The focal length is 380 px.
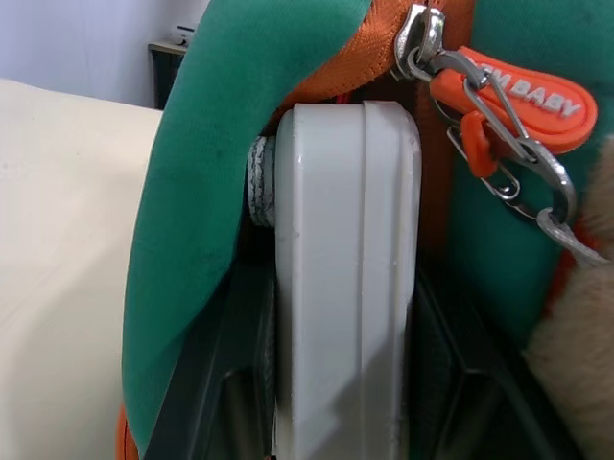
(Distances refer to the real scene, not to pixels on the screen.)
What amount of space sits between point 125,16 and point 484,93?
1010 millimetres

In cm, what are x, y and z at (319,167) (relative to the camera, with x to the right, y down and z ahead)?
(0.2, -1.2, 7.0)

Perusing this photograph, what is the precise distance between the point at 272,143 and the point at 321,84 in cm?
1.5

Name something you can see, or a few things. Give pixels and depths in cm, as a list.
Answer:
- white box (345, 288): 6.9 cm

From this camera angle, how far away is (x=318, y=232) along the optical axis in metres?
0.070

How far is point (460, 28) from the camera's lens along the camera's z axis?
0.066 metres

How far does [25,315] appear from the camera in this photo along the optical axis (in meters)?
0.228

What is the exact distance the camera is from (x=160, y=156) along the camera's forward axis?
0.068 metres

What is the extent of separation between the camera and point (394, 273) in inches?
2.73

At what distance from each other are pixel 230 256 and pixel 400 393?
1.66 inches

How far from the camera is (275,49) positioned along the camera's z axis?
6.5 cm

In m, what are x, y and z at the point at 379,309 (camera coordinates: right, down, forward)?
(0.013, 0.014, 0.070)

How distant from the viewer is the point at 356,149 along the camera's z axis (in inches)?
2.76

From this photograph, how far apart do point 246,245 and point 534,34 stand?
0.066m

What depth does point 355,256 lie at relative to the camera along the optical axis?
6.9 centimetres
